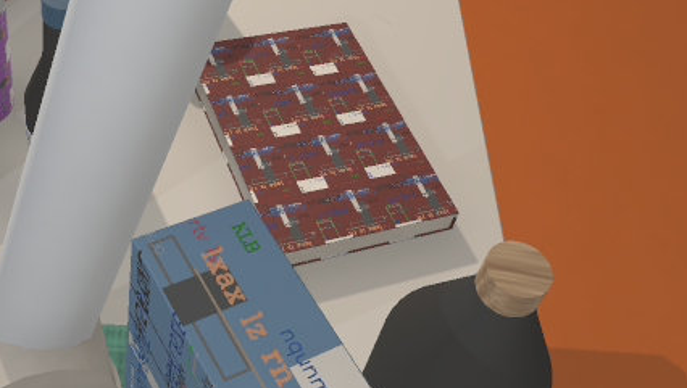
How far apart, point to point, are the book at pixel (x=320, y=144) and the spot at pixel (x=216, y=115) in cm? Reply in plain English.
I get 9.4 cm.
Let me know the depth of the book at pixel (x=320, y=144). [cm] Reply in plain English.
The book at pixel (x=320, y=144) sits about 84.2 cm away.
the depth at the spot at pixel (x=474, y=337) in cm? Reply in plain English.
Somewhere near 44.0 cm.
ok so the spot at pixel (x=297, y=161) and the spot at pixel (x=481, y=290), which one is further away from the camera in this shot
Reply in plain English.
The spot at pixel (x=297, y=161) is deeper.
